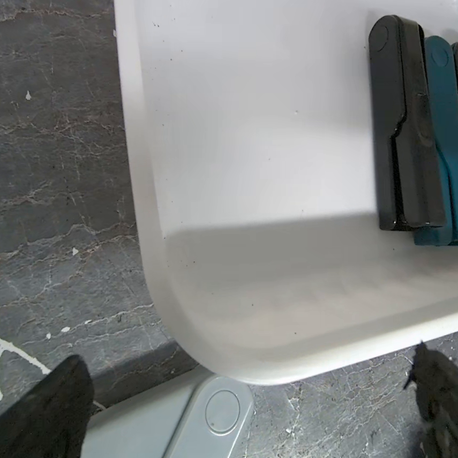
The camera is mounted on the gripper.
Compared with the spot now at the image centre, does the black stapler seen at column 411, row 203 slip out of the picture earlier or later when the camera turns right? later
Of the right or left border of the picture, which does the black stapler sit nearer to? right
